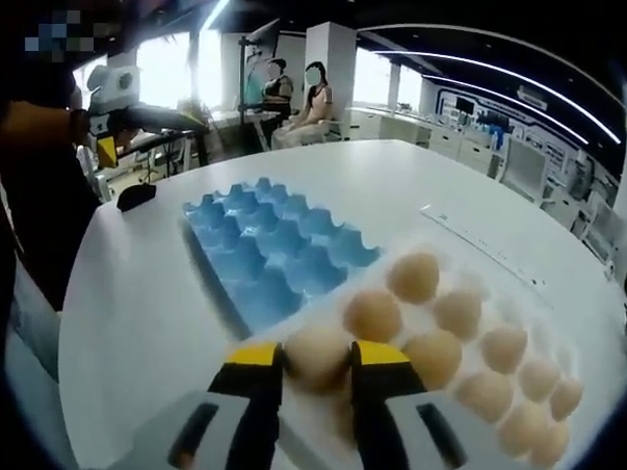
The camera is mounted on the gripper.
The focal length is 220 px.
Compute the depth of the egg at pixel (314, 356) in camera coordinates. I need it in metres. Number only.
=> 0.11
Hey, which is nearer the camera, the point at (142, 312) or the point at (341, 56)?
=> point at (142, 312)
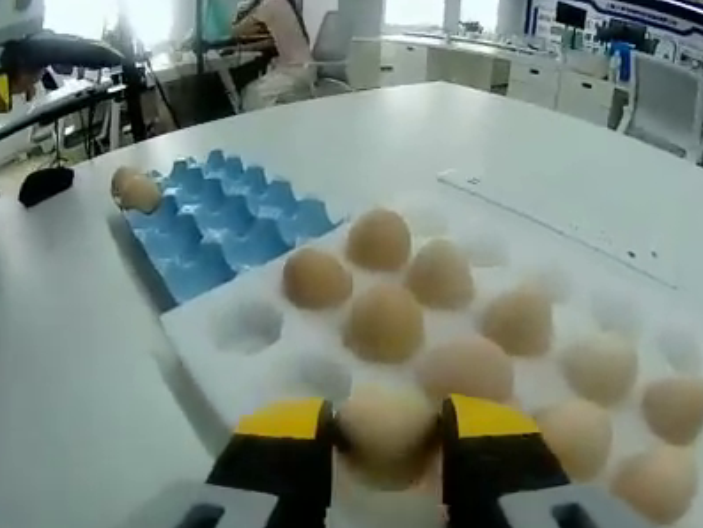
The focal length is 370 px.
Compute the depth of the white tray at pixel (232, 328) in camera coordinates. I need it in metres. Number only.
=> 0.19
Hey, which is nearer the camera, the point at (204, 43) or the point at (199, 142)?
=> point at (199, 142)
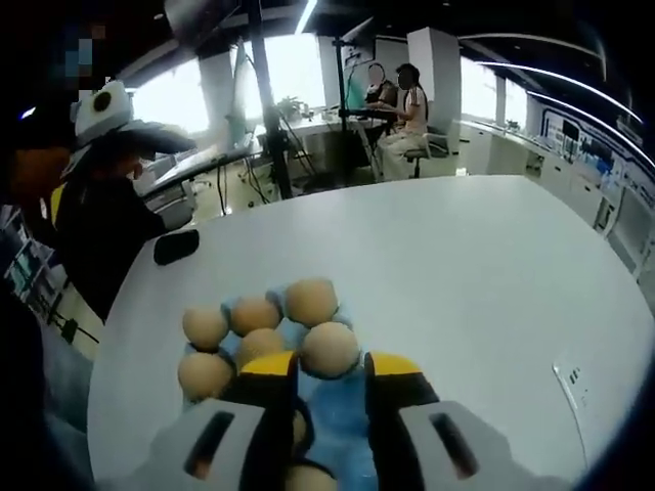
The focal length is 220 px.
Compute the depth of the blue egg tray at pixel (337, 431) in camera coordinates. I need it in metres. Number only.
=> 0.09
Hey, which is nearer the camera, the point at (425, 136) or the white tabletop at pixel (461, 267)?
=> white tabletop at pixel (461, 267)
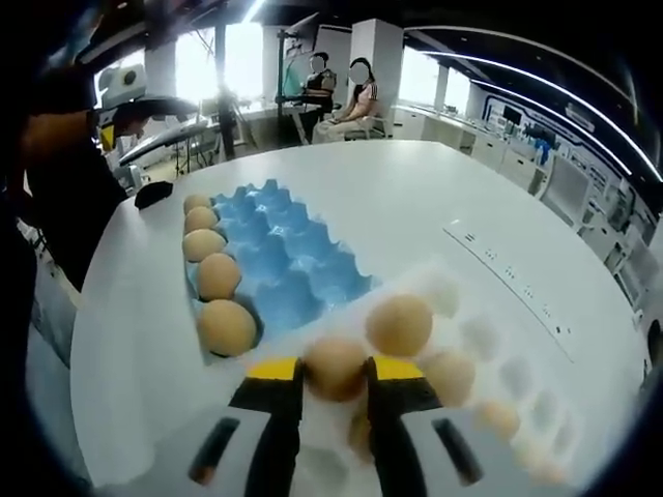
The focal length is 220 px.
Compute the depth of the white tray at pixel (487, 335) in camera coordinates. I need it in metres. Number only.
=> 0.13
Hey, which is nearer the camera, the blue egg tray at pixel (285, 258) or the brown egg at pixel (334, 363)?
=> brown egg
